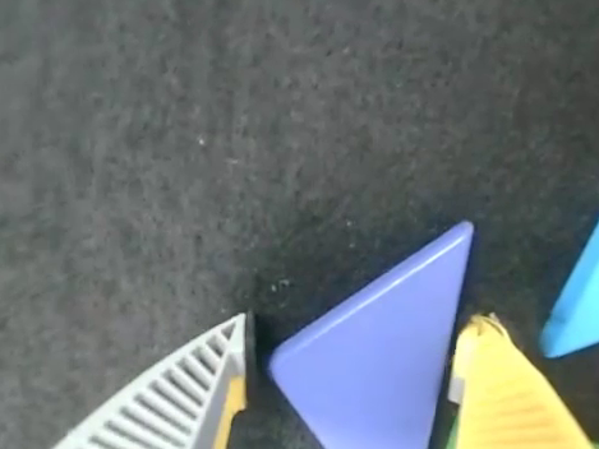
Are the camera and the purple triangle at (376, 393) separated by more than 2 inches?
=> yes
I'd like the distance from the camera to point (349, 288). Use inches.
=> Point (349, 288) sits 4.5 inches from the camera.
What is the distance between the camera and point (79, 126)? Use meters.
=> Point (79, 126) sits 0.111 meters from the camera.
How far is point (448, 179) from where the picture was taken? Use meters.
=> The depth of point (448, 179) is 0.112 meters.
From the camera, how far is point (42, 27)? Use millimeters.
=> Point (42, 27) appears at a camera distance of 108 millimeters.
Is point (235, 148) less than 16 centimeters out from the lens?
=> yes
